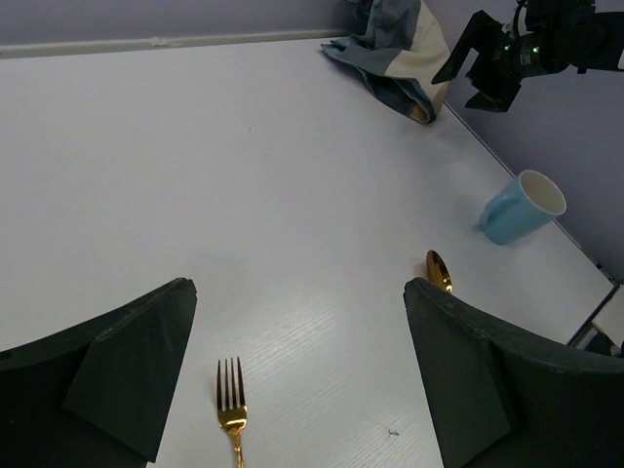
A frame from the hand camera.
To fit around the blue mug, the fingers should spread 7.4 cm.
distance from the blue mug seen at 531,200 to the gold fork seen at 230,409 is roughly 46.5 cm
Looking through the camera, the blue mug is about 52.3 cm away.
